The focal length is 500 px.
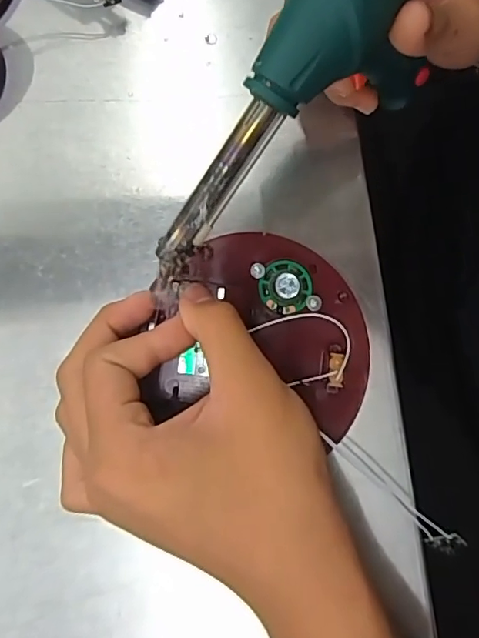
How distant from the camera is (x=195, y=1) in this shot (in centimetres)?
27.7

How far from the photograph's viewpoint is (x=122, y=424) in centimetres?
20.5

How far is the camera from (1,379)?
0.275m

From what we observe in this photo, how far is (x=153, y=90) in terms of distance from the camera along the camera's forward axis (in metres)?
0.277

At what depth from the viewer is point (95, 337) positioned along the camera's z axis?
243 mm

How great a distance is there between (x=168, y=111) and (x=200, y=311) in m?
0.132

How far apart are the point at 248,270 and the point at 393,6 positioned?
0.147 meters

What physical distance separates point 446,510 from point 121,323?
276 mm

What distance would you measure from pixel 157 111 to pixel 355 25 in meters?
0.144

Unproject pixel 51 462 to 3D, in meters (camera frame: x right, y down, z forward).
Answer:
(-0.095, 0.066, 0.275)

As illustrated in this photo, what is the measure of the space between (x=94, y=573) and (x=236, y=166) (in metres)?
0.206

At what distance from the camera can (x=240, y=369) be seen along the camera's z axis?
0.217m

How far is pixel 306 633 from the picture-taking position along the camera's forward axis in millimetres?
206

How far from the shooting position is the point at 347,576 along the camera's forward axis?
0.666 ft

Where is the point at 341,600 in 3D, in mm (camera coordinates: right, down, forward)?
(35, 92, 202)

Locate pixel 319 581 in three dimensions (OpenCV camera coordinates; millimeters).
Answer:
(28, 86, 202)

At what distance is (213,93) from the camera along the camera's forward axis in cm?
27.8
